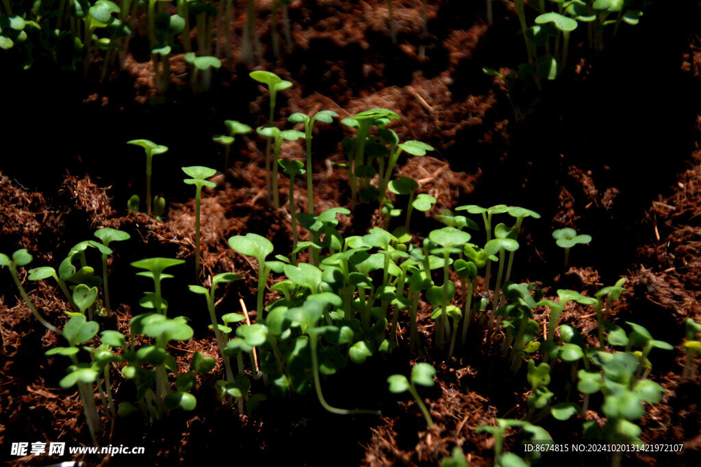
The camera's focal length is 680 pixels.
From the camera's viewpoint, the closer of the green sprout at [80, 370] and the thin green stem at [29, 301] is the green sprout.
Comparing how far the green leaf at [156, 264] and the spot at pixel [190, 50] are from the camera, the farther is the spot at pixel [190, 50].
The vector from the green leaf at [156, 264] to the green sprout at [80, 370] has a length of 4.0cm.
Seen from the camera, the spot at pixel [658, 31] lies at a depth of 31.6cm.
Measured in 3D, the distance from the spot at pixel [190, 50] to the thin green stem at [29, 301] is 14.9cm.
